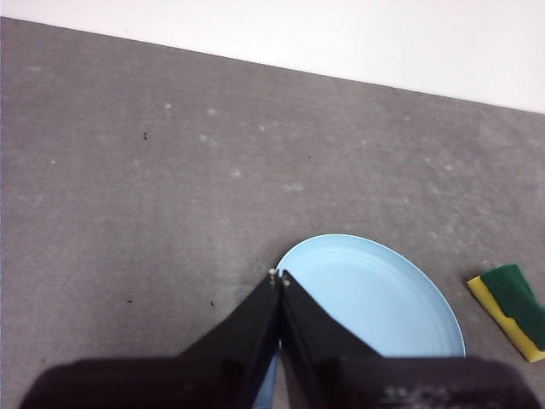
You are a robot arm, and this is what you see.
What move do the gripper fingers need, in their own frame, to reach the sponge? No need to be exact.
Right 25 centimetres, down 17 centimetres and forward 26 centimetres.
